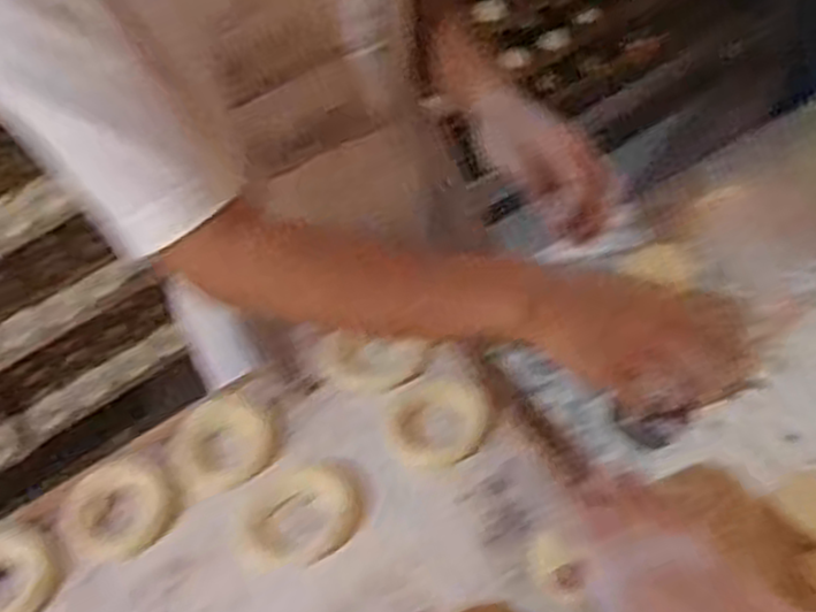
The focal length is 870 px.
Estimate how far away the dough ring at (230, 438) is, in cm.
68.8
